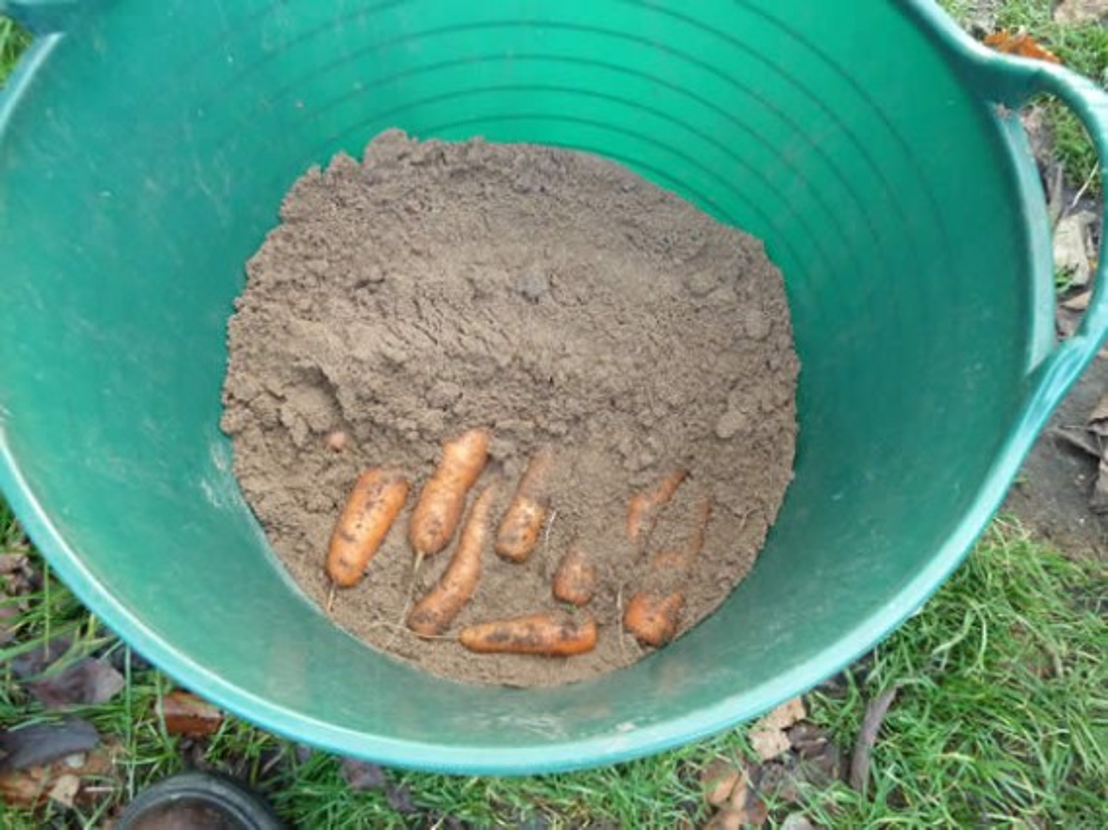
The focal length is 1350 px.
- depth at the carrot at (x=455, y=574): 99.3 cm.
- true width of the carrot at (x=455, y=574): 2.4 cm.
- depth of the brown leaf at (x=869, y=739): 105.5 cm.
